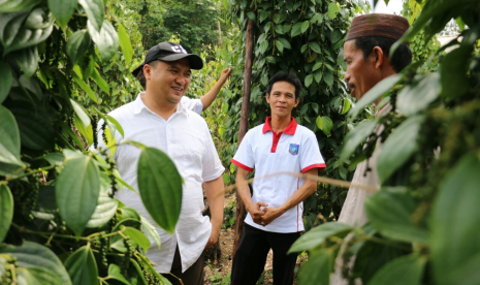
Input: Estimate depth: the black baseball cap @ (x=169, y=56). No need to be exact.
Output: 9 ft
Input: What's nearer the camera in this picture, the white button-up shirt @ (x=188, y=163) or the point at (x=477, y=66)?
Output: the point at (x=477, y=66)
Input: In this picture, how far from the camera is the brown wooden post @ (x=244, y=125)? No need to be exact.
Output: 11 ft
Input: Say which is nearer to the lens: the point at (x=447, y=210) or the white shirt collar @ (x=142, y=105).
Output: the point at (x=447, y=210)
